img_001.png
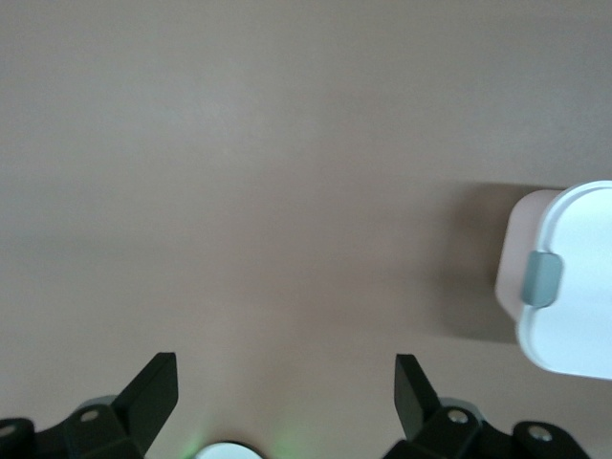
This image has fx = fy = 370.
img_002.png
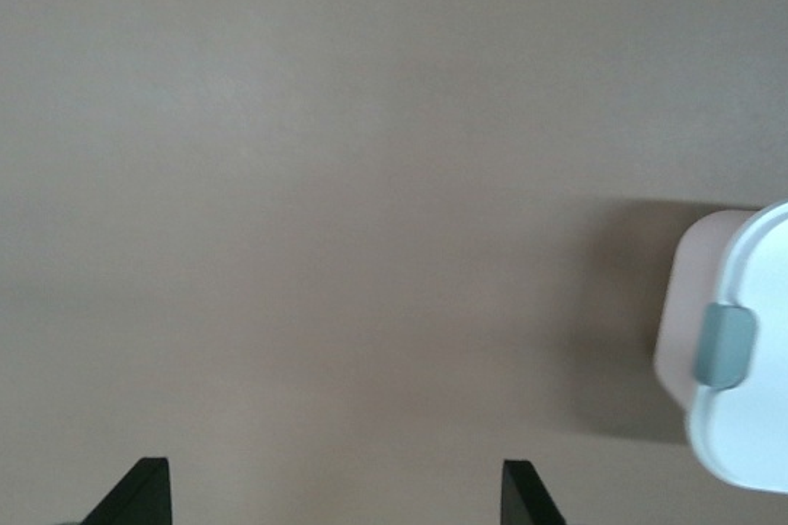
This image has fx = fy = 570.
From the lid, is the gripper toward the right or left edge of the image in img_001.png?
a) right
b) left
b) left
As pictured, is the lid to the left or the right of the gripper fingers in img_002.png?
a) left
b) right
b) right
